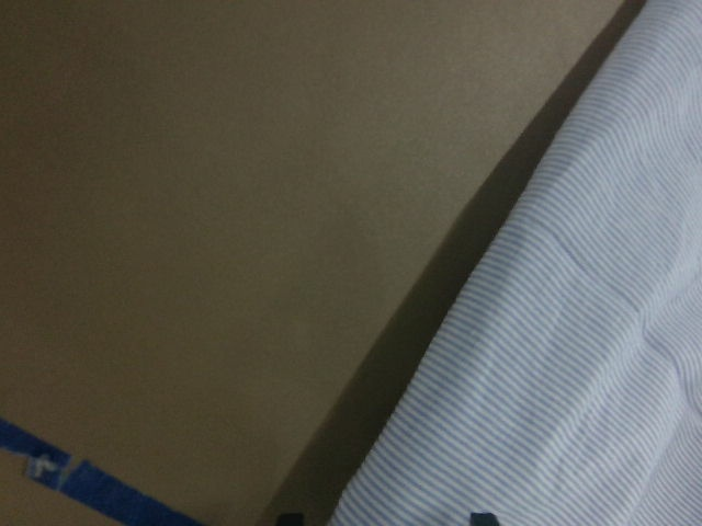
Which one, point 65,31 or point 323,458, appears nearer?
point 65,31

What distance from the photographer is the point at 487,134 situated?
0.592ft

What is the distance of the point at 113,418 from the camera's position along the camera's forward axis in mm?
142

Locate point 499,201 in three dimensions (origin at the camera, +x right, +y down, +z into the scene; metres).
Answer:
(0.054, -0.024, 0.187)

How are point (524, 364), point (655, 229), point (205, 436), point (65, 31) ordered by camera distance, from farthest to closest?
point (655, 229) > point (524, 364) > point (205, 436) > point (65, 31)

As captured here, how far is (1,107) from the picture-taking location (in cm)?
12.0

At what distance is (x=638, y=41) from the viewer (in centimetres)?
20.0

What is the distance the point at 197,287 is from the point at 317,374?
0.159 feet

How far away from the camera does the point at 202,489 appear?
0.511 feet

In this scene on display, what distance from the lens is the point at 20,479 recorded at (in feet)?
0.439

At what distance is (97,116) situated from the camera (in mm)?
129

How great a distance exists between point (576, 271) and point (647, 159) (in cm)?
5.9

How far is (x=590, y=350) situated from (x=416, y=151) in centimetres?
9.7

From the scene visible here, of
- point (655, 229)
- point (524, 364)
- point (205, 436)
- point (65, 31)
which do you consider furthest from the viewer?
point (655, 229)

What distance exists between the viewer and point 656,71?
201mm

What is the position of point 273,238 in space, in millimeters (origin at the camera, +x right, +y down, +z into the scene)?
(-23, -8, 153)

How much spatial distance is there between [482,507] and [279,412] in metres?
0.072

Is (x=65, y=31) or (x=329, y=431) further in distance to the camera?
(x=329, y=431)

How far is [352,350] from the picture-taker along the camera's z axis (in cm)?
17.0

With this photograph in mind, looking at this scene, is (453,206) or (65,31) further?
(453,206)

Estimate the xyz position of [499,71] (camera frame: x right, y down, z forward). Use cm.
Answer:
(5.2, -6.8, 17.8)

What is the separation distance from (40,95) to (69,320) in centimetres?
5.7

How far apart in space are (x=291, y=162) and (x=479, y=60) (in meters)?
0.076
